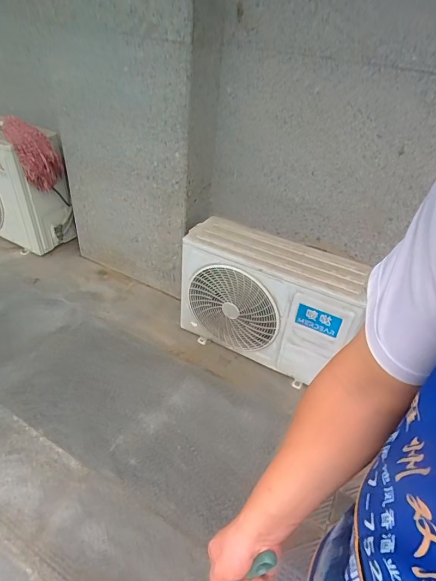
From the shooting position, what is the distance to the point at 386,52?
1223 millimetres

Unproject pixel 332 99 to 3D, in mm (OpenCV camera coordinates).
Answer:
(430, -719, 1364)

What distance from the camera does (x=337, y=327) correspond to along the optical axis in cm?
134.8

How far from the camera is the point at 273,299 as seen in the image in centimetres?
142.5

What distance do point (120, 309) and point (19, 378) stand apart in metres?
0.561

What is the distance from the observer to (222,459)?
4.351 feet

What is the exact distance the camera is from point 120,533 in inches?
44.21

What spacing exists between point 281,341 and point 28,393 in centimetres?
104.7

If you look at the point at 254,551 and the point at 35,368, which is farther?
the point at 35,368

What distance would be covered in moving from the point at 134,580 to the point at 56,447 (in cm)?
50.8

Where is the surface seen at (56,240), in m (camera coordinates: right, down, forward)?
(-0.961, -0.300, 2.155)

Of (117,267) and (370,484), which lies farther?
(117,267)

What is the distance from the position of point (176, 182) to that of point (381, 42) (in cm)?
90.6

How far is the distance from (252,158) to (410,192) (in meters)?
0.675

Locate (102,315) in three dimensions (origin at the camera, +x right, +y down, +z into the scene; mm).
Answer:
(-583, 126, 1834)

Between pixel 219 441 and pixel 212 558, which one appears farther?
pixel 219 441

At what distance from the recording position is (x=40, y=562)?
106.3 cm

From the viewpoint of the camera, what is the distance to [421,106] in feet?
4.128

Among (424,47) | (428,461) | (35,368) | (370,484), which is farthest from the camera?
(35,368)

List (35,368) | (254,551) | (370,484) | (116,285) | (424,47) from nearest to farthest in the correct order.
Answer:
1. (370,484)
2. (254,551)
3. (424,47)
4. (35,368)
5. (116,285)

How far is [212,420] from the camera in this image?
145.4 cm

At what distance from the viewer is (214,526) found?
1.151 meters

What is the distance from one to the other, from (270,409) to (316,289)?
54.1 centimetres
